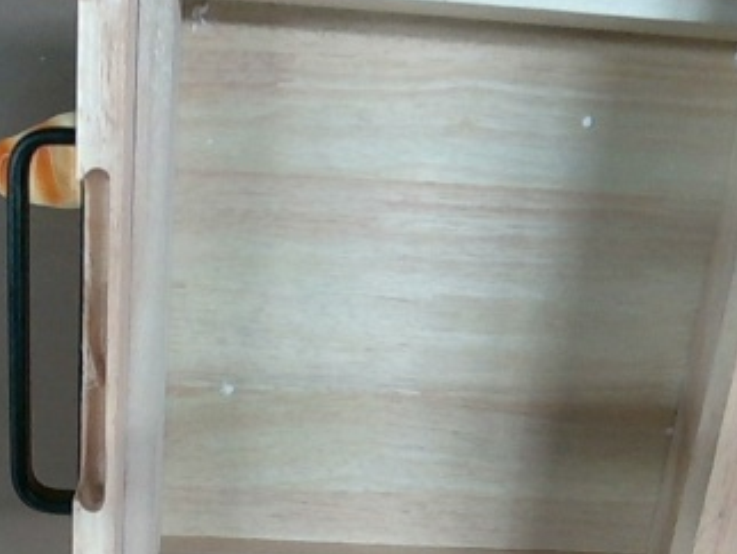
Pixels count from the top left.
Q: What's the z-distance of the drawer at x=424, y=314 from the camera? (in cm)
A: 43.9
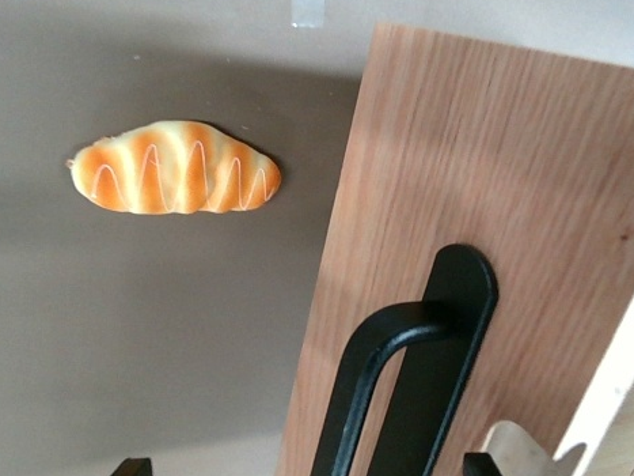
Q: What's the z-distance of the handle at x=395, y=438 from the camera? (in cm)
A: 18.5
